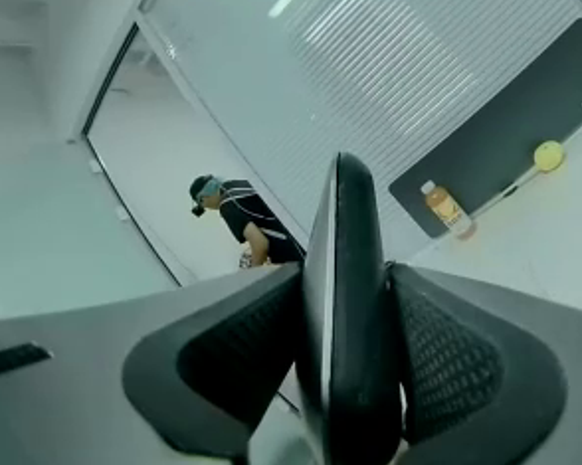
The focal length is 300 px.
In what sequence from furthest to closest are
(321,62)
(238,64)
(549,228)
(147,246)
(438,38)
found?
(147,246) > (238,64) > (321,62) > (438,38) > (549,228)

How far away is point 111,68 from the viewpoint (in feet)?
4.230

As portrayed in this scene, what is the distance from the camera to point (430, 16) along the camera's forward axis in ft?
1.981

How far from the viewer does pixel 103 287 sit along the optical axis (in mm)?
1402

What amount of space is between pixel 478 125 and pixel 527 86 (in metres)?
0.175

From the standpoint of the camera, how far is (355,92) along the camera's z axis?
0.801 meters

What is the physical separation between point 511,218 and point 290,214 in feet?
2.333

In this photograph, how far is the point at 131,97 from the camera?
217.5cm

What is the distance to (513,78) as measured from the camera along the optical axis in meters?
0.574

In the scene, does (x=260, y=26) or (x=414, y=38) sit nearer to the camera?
(x=414, y=38)

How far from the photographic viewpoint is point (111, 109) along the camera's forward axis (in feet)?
6.803

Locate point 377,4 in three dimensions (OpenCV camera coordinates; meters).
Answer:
(0.231, -0.635, 0.655)

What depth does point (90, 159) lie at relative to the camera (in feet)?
5.206

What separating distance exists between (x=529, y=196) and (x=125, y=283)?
166.1 centimetres

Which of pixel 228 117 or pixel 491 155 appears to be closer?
pixel 491 155

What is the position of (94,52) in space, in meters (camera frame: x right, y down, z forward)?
(-1.119, -0.862, 1.319)

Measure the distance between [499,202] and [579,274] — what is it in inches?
16.27

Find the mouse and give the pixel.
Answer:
(343, 222)
